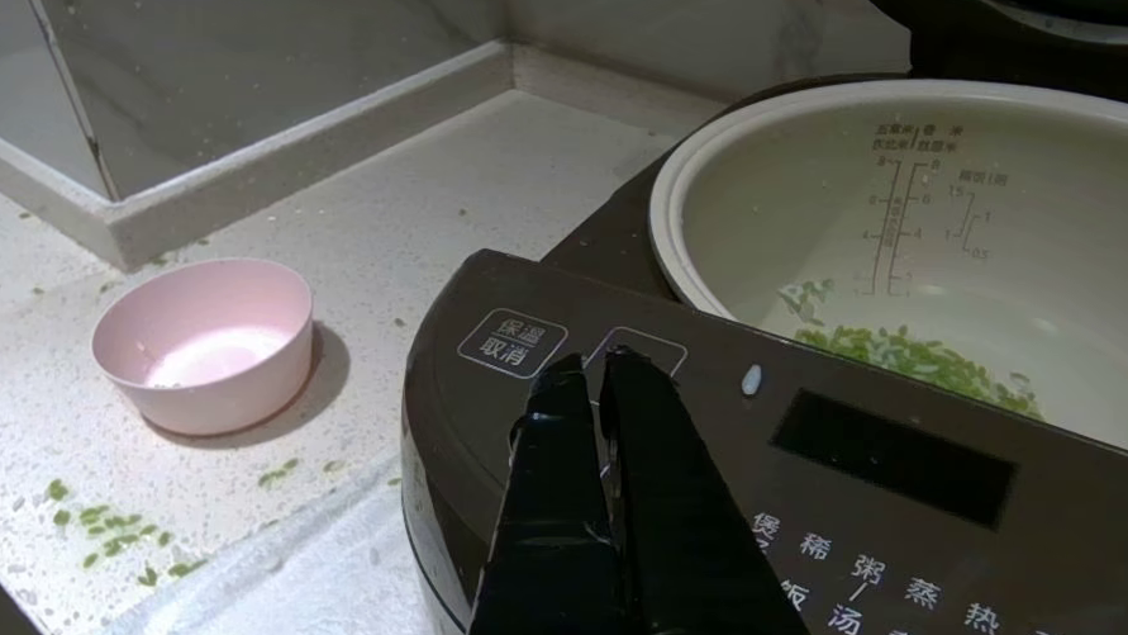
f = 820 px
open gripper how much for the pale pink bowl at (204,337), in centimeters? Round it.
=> Looks like 12 centimeters.
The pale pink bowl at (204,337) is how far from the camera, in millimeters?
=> Depth: 503 millimeters.
